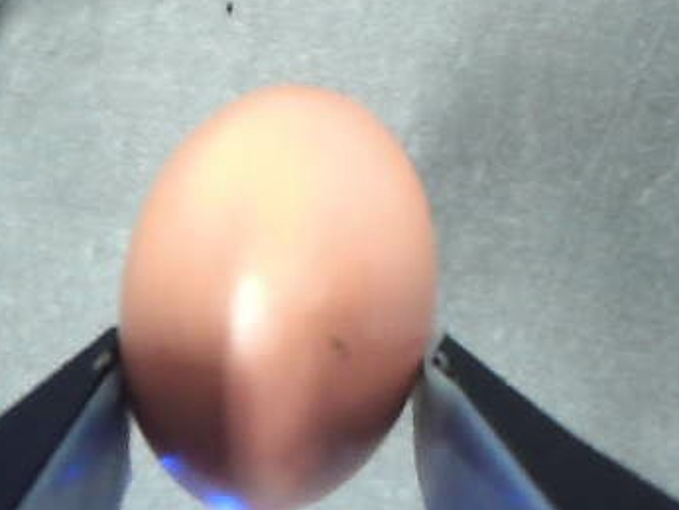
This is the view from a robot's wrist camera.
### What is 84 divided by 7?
84 divided by 7 is 12.

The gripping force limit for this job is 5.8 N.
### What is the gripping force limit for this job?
5.8 N

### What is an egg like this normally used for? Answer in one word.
Eating

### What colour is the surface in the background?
The surface in the background is grey.

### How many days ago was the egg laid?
Can't tell from the photo.

### From where this photo was taken, how far away is the egg at 278,300?
Roughly 10.2 cm

